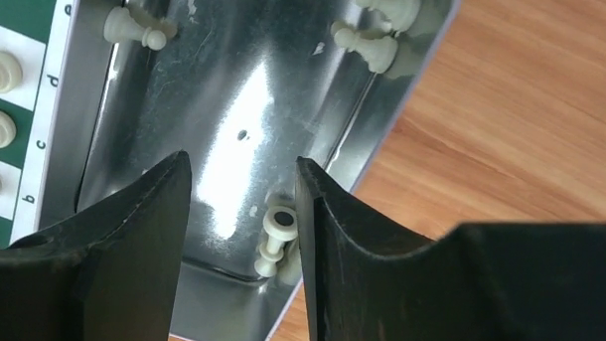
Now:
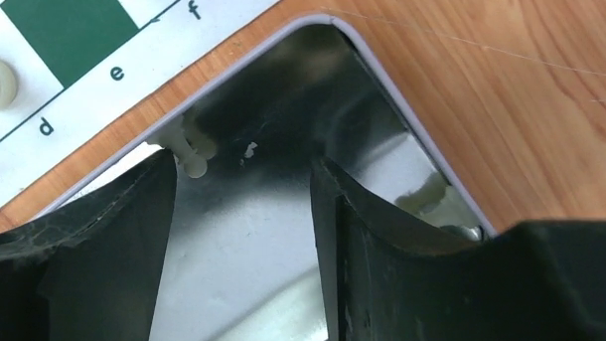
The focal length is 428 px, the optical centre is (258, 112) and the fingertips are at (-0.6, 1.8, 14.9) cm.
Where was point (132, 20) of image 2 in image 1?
out of view
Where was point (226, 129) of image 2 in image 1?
[165, 1]
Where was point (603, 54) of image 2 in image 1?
out of view
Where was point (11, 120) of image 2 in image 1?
[30, 90]
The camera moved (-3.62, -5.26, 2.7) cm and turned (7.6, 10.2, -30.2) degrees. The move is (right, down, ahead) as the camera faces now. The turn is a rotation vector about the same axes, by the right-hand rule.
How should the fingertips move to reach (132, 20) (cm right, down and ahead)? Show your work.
In image 1: out of view, so can't triangulate
Estimated depth ~ 14.9 cm
Right of the camera = (x - centre x) * depth / focal length = (132 - 258) * 14.9 / 428 = -4.4 cm
Down from the camera = (y - centre y) * depth / focal length = (20 - 112) * 14.9 / 428 = -3.2 cm
From the fingertips = (right, down, depth) - fingertips = (-4.4, -3.2, 14.9) - (-0.6, 1.8, 14.9) = (-3.8, -5.0, 0.0) cm
If I closed now, would that point be between the fingertips? no
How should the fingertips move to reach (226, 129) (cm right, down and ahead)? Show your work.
In image 1: (165, 1)
Lens distortion: small
With the camera's turn undone = (165, 1) rotated by (-7.6, -10.2, 30.2) degrees = (145, 3)
Disparity in y = 3 - 129 = -126 px
Pixels from centre = 3 - 112 = -109 px
Depth = (focal length * move down - pixels from centre * move ahead) / disparity = (428 * (-5.26) - (-109) * 2.7) / (-126) = (-2251.28 - (-294.3)) / (-126) = -1956.98 / (-126) = 15.5 cm
Right of the camera = (x - centre x) * depth / focal length = (226 - 258) * 15.5 / 428 = -1.2 cm
Down from the camera = (y - centre y) * depth / focal length = (129 - 112) * 15.5 / 428 = 0.6 cm
From the fingertips = (right, down, depth) - fingertips = (-1.2, 0.6, 15.5) - (-0.6, 1.8, 14.9) = (-0.6, -1.2, 0.6) cm
If I closed now, would that point be between the fingertips? maybe
